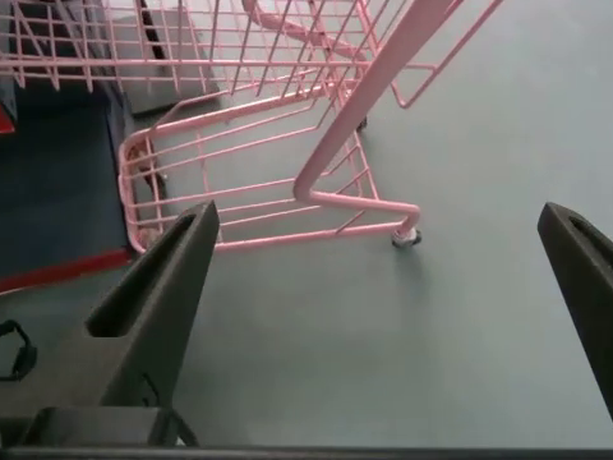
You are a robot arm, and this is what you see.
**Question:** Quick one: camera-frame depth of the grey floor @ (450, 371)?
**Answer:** 39.3 in

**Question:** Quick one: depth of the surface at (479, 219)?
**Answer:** 44.3 in

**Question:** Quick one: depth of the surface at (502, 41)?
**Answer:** 51.2 in

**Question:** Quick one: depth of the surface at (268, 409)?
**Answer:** 37.1 in

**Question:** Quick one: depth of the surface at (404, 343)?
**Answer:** 39.7 in

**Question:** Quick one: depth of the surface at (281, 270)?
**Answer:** 40.5 in

